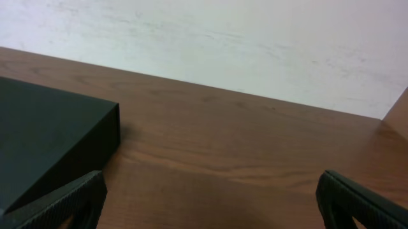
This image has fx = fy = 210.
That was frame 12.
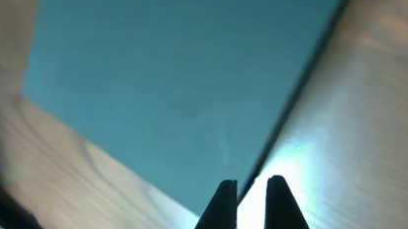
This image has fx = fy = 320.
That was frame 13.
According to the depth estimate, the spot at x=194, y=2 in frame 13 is 0.187 m from the camera.
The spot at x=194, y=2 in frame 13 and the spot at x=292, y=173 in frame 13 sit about 0.171 m from each other.
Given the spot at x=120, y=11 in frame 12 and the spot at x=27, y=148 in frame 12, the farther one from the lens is the spot at x=120, y=11 in frame 12.
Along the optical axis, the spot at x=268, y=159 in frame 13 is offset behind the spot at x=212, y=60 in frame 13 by 0.093 m.
